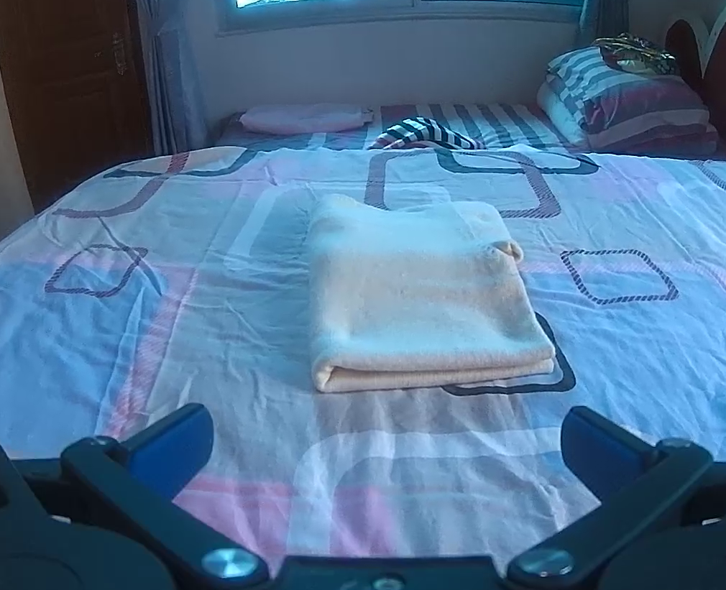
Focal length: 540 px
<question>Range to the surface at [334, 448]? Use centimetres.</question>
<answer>34 centimetres</answer>
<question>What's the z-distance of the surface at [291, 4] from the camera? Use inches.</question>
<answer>81 inches</answer>
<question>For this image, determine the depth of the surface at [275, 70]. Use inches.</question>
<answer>85 inches</answer>
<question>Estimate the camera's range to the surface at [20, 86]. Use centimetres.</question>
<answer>216 centimetres</answer>
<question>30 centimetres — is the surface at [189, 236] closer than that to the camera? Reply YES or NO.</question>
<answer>NO</answer>
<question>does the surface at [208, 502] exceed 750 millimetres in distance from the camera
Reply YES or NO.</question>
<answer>NO</answer>
